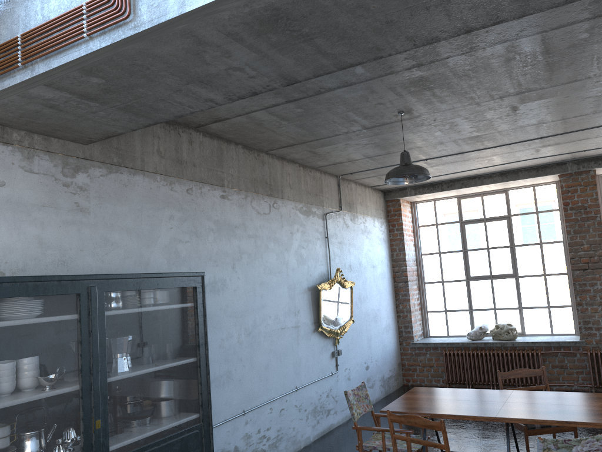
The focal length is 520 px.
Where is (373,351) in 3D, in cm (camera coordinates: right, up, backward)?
(127, -222, -921)

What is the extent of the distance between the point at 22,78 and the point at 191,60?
1.03m

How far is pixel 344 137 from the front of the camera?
6.49 m

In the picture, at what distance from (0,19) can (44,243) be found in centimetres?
161

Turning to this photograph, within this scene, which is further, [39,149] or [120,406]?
[39,149]

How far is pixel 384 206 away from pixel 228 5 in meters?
8.48

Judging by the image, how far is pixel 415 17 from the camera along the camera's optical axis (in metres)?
2.66

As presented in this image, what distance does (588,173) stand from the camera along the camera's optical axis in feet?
29.4

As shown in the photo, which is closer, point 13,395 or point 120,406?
point 13,395

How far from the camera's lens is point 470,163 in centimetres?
860

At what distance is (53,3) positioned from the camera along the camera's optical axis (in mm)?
2961

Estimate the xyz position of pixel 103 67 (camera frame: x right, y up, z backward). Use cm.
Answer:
(-112, 90, -296)

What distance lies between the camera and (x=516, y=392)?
5189mm

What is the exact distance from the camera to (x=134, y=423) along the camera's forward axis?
3816mm

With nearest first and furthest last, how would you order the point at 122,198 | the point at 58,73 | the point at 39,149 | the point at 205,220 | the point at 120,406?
the point at 58,73, the point at 120,406, the point at 39,149, the point at 122,198, the point at 205,220

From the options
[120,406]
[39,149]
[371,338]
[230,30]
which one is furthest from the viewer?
[371,338]

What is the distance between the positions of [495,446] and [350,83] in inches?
184

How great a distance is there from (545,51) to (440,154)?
137 inches

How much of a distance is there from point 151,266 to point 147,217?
1.54 feet

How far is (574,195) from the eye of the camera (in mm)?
9033

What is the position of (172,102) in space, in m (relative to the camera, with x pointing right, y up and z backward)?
(-0.88, 0.85, -3.58)

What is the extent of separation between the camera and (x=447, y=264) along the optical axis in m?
10.8

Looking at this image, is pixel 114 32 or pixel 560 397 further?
pixel 560 397
